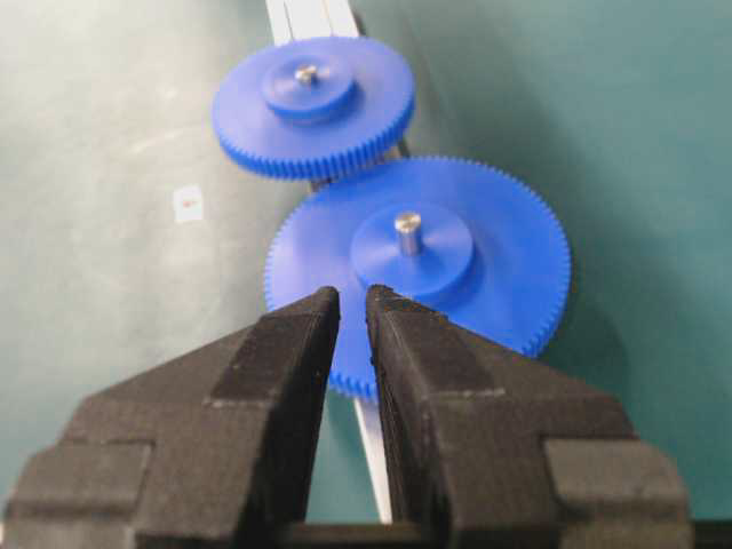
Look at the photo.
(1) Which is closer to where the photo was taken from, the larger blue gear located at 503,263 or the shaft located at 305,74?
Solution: the larger blue gear
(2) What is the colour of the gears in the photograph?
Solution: The gears are blue.
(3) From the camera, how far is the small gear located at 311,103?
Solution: approx. 0.408 metres
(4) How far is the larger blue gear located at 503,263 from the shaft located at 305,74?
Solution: approx. 0.159 metres
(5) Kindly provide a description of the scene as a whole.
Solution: Two round blue gears sit next to each other on metal pins above a narrow, light-coloured bar, which rests on a greenish surface. A small white square is visible on the surface to the left of the gears. The two dark fingers of a gripper extend into the view from the bottom.
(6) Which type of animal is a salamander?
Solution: An amphibian.
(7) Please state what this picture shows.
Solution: The picture shows two blue toothed gears mounted on metal pins along a light-coloured bar, with the dark fingers of a gripper in the foreground.
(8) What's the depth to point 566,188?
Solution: approx. 0.444 metres
